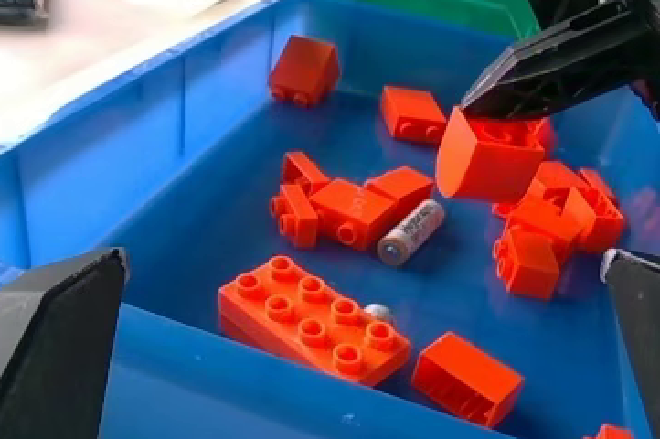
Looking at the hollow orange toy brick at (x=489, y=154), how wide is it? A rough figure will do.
33 millimeters.

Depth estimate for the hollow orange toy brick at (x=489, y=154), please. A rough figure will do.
289 millimeters.

